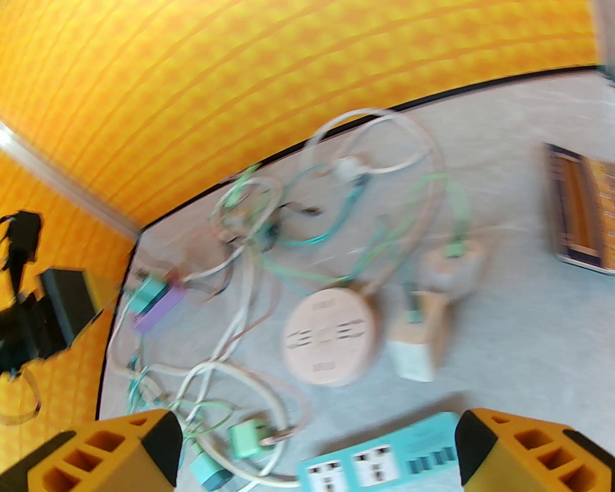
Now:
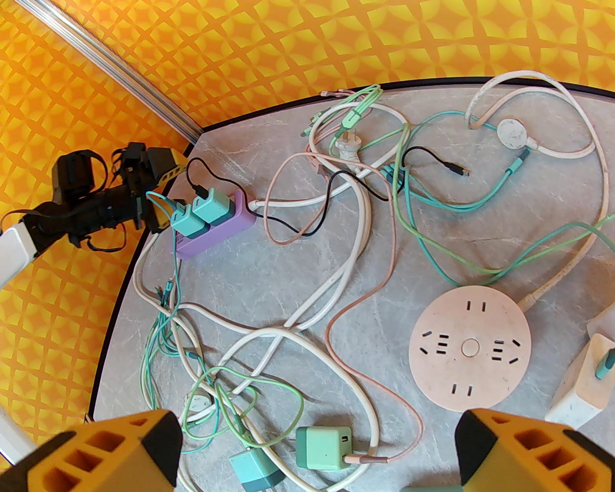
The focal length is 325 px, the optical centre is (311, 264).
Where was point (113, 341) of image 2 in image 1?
[102, 413]
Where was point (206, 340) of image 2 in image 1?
[166, 388]
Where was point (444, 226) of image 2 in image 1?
[305, 257]
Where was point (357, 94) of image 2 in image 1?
[243, 175]
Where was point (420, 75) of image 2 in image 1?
[289, 143]
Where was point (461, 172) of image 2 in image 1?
[314, 213]
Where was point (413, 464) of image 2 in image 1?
[316, 438]
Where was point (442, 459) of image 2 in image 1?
[335, 429]
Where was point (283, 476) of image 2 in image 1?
[231, 475]
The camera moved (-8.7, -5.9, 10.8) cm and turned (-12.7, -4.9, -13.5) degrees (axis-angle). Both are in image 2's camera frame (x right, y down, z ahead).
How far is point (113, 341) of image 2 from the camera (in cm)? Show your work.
Match in image 1: (102, 413)
Lens distortion: too large to triangulate
Estimated depth ≈ 54.1 cm
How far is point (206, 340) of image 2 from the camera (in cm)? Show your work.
Match in image 1: (166, 388)
Lens distortion: too large to triangulate
Estimated depth ≈ 40.0 cm
